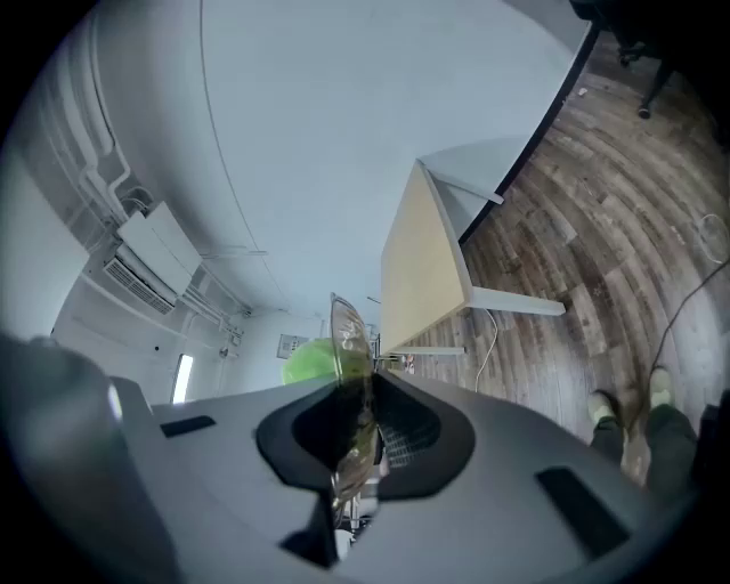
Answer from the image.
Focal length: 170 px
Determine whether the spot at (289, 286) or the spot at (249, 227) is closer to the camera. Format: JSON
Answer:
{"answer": "spot at (249, 227)"}
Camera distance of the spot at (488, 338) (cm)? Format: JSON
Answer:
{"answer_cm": 107.3}
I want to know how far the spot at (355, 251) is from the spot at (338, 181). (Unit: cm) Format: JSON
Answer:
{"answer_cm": 76.1}
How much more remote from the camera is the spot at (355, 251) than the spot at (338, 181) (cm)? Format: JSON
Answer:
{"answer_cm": 66.6}
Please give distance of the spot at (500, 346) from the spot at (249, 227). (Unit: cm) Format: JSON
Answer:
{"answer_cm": 232.9}
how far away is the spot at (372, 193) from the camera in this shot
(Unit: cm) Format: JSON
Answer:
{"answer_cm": 115.7}
